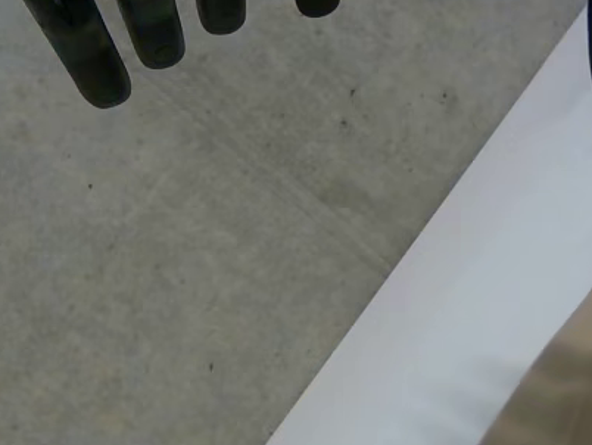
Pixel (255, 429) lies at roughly 634 millimetres from the camera.
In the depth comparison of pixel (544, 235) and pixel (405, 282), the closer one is pixel (544, 235).
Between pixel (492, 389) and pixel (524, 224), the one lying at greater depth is pixel (524, 224).
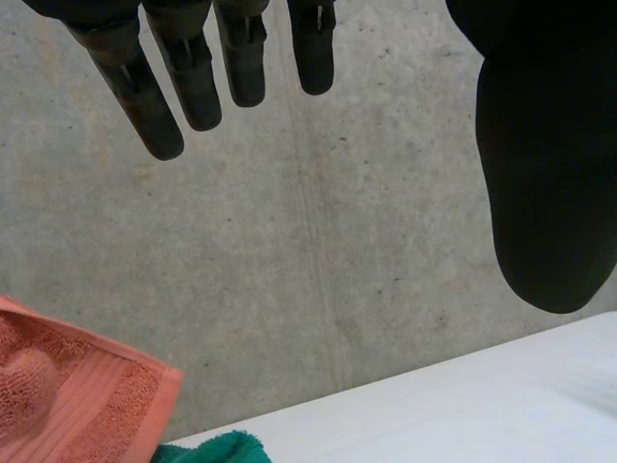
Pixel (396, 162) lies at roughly 753 millimetres from the camera.
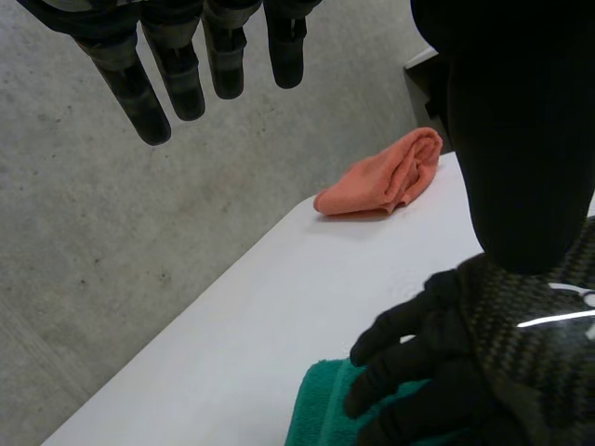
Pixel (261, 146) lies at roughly 916 millimetres from the camera.
